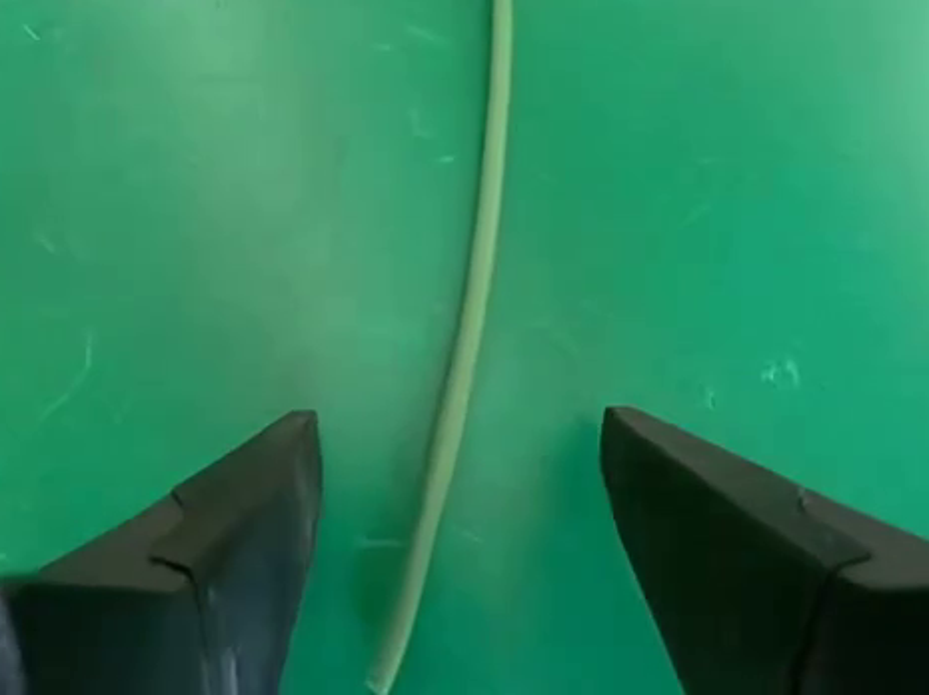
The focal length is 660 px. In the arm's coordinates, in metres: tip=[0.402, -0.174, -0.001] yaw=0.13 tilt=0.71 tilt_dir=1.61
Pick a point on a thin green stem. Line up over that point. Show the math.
Thin green stem: at (464, 336)
Spot straight below the gripper: (455, 447)
Error right in the image ≈ 0.000 m
Error up in the image ≈ 0.017 m
Image right, in the arm's axes = (cos(yaw), sin(yaw)) = (cos(0.13), sin(0.13)) = (0.992, 0.130)
Image up, in the arm's axes = (-sin(yaw), cos(yaw)) = (-0.130, 0.992)
Move = error right * image right + error up * image up = 0.000 * (0.992, 0.130) + 0.017 * (-0.130, 0.992) = (-0.002, 0.017) m
Target = tip + move = (0.402, -0.174) + (-0.002, 0.017) = (0.400, -0.157) m
Length of the move = sqrt((-0.002)^2 + 0.017^2) = 0.017 m
Lined up already (within 0.02 m)? 0.017 < 0.02, so yes
